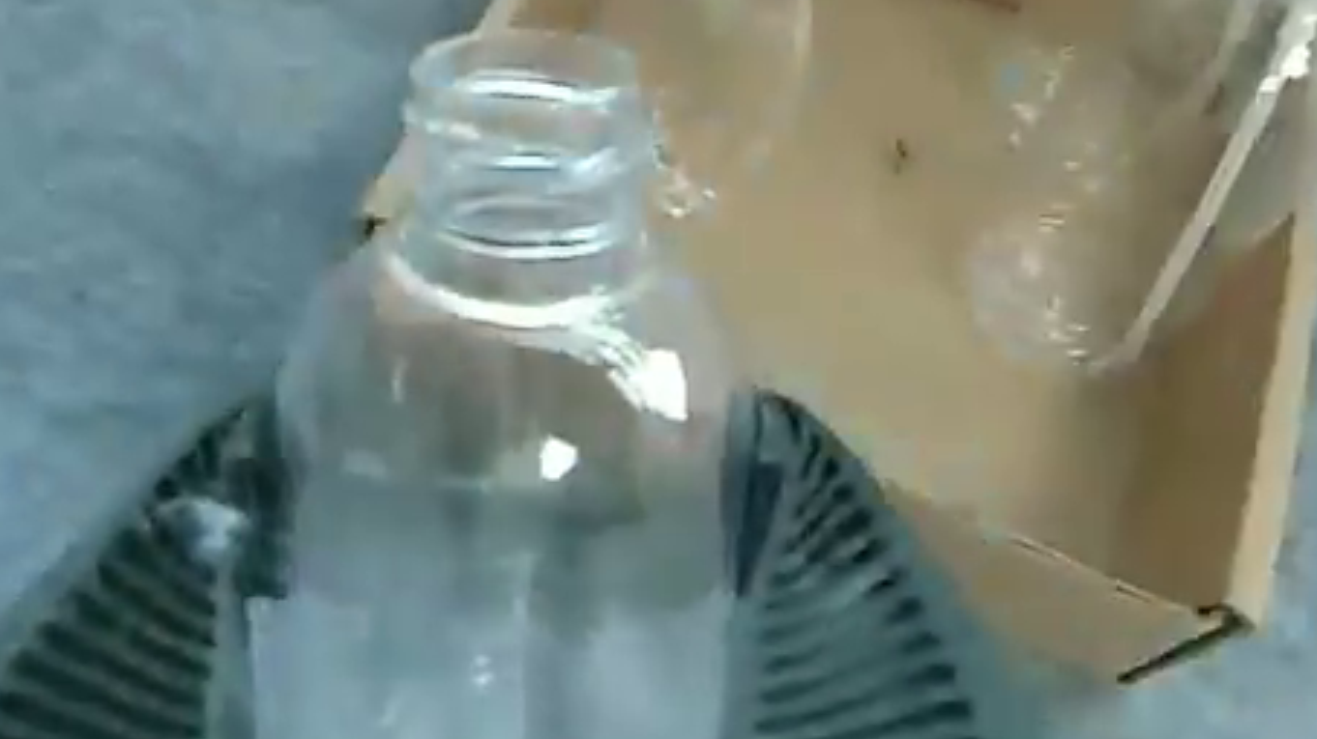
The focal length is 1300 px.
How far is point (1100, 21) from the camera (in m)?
0.302
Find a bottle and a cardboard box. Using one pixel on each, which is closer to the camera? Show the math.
Bottle: pixel (491, 650), depth ≈ 10.7 cm
Cardboard box: pixel (1103, 514), depth ≈ 24.0 cm
Comparison: 10.7 < 24.0
Answer: bottle
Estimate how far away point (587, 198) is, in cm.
9.7
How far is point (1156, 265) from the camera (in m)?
0.263
